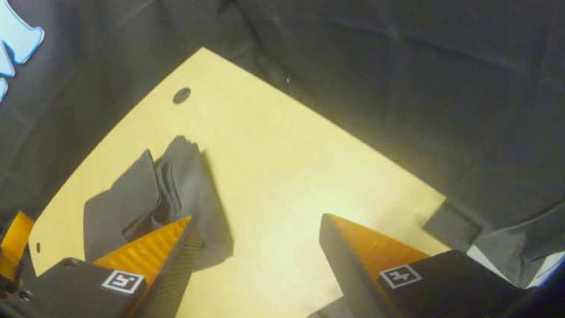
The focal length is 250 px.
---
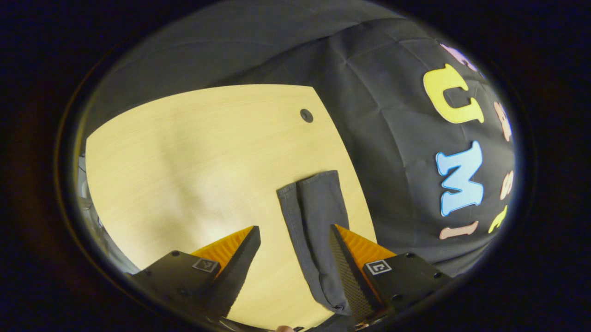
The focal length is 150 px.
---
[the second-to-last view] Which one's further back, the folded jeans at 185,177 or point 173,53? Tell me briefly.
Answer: That's point 173,53.
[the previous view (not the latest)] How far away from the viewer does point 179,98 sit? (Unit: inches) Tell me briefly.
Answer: It's about 20.0 in away.
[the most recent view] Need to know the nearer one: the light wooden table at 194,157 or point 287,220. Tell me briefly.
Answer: Should be the light wooden table at 194,157.
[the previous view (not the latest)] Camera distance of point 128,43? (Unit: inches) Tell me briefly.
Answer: Depth: 21.7 in.
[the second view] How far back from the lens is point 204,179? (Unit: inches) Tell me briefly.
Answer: 7.6 in.
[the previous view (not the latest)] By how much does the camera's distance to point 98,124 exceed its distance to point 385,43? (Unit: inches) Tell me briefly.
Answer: Around 8.9 in deeper.
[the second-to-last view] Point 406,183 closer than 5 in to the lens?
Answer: No.
